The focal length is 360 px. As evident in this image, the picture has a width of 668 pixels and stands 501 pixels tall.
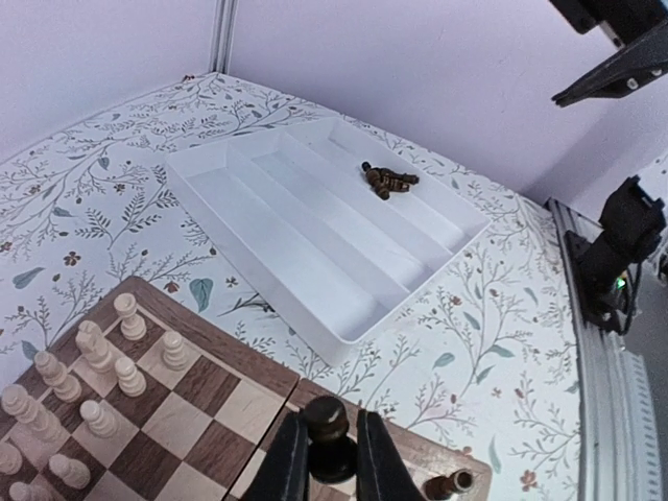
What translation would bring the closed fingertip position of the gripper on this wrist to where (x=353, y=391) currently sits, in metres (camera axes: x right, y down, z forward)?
(0.015, 0.051, 0.143)

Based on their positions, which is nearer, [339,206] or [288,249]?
[288,249]

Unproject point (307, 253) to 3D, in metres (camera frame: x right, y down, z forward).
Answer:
(-0.022, 0.007, 0.326)

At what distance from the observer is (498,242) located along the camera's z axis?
1.387 ft

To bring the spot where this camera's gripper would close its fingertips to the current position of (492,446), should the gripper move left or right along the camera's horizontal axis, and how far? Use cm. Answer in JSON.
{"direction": "right", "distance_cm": 12.1}

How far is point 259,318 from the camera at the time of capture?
0.263 m

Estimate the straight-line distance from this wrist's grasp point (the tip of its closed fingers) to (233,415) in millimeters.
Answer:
112

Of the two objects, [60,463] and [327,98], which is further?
[327,98]

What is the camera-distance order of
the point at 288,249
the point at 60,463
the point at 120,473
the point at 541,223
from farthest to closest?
1. the point at 541,223
2. the point at 288,249
3. the point at 120,473
4. the point at 60,463

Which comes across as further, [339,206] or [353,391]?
[339,206]

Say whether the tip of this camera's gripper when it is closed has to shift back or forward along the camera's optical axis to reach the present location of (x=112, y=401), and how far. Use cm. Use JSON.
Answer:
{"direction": "forward", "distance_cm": 7.0}

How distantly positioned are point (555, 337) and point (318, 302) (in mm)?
258

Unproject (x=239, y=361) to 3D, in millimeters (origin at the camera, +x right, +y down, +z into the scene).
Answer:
(-57, 71, 207)

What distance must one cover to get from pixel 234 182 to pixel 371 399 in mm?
265

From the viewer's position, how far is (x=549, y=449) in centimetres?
22.3

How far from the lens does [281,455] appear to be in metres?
0.069

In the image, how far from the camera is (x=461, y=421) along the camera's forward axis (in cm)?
23.4

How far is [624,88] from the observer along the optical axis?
0.138 m

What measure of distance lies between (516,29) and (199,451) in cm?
65.5

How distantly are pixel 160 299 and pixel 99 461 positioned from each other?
0.383ft

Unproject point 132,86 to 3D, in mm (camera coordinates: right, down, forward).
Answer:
(-342, -274, 504)

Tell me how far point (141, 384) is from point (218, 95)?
51.7 cm

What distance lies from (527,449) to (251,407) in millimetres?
217

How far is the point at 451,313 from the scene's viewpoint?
315 millimetres

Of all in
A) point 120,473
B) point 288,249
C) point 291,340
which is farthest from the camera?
point 288,249

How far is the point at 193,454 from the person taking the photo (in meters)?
0.158

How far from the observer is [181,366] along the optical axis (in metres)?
0.192
